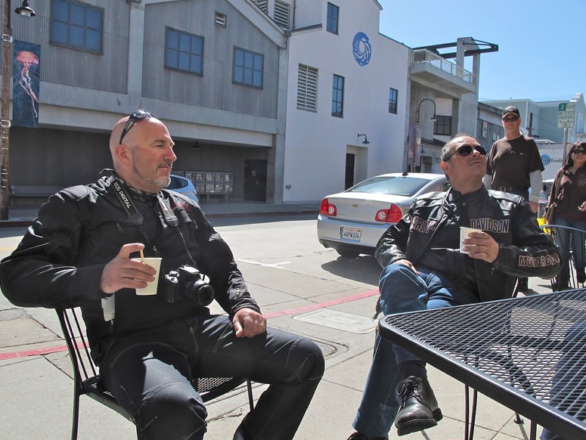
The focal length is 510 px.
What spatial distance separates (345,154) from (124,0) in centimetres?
1301

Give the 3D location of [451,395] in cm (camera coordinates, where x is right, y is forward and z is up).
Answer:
(102, 324, -113)

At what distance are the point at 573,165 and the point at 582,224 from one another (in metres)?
0.74

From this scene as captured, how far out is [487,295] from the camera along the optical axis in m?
2.75

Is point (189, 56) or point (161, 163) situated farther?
point (189, 56)

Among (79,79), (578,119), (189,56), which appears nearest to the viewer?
(79,79)

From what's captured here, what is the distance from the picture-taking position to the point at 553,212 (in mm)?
6279

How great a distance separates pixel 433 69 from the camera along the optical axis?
3024 cm

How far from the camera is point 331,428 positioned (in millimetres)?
2791

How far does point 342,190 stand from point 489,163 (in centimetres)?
2018

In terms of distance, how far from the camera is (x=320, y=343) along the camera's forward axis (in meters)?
4.25

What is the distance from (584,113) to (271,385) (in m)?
75.0

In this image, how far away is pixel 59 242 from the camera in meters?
2.08

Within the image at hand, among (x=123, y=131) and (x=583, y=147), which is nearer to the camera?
(x=123, y=131)

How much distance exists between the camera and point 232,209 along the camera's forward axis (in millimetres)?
19237

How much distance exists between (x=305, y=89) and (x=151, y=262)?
75.9ft

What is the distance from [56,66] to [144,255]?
1595cm

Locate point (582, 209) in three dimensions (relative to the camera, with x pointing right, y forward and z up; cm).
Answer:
(347, 604, 13)

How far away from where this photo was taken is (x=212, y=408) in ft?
9.93

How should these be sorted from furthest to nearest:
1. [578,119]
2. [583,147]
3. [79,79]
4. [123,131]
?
[578,119]
[79,79]
[583,147]
[123,131]

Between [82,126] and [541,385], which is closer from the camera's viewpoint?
[541,385]

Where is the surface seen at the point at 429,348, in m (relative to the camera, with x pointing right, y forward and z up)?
(0.40, 1.50, -0.38)

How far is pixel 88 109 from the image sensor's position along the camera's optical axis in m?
16.5
